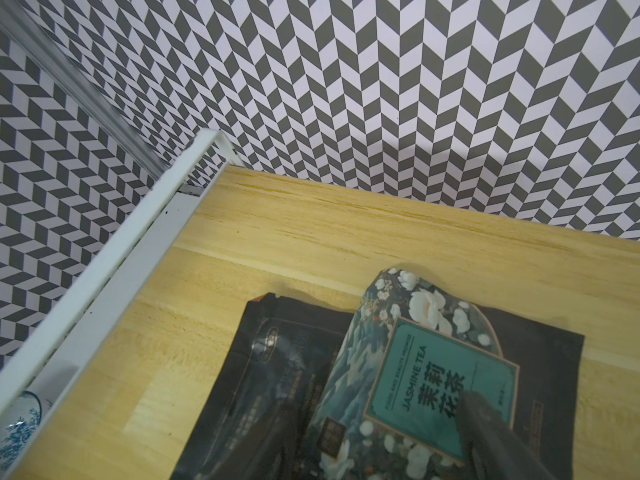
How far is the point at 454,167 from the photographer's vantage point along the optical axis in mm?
338

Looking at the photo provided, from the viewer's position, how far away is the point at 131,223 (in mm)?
146

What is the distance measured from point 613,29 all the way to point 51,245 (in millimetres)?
811

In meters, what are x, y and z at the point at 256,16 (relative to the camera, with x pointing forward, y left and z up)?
(0.303, 0.063, 0.217)

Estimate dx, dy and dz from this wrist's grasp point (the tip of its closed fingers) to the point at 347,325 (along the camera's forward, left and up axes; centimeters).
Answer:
(2.4, 0.2, 1.9)

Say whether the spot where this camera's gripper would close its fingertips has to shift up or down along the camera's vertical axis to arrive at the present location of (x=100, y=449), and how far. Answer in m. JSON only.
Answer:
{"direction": "down", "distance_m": 0.022}

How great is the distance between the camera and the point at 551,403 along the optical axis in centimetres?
8.3

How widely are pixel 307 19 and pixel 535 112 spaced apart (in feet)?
0.806

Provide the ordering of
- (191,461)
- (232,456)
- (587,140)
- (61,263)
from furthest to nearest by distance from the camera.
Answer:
(61,263) → (587,140) → (191,461) → (232,456)

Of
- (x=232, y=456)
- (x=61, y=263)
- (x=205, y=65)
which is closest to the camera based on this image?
(x=232, y=456)

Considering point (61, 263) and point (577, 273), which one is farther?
point (61, 263)

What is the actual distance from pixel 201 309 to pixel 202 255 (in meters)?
0.031

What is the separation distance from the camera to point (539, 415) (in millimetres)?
82

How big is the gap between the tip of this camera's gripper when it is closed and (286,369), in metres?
0.033

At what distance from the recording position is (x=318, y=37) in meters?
0.288

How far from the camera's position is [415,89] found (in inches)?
11.08

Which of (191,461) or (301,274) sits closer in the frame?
(191,461)

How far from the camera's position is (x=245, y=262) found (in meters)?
0.150

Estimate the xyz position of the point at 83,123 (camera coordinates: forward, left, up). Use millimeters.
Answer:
(555, 410, 190)

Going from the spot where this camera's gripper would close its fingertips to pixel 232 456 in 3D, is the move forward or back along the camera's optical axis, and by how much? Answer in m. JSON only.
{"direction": "back", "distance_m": 0.019}

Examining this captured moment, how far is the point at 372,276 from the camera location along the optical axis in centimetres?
12.8

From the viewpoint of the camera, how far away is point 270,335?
0.118m

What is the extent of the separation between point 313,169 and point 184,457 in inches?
15.42

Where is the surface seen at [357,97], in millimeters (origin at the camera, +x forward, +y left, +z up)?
(318, -47, 155)

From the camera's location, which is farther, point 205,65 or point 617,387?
point 205,65

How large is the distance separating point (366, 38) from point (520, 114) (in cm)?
17.1

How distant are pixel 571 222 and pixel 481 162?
0.517ft
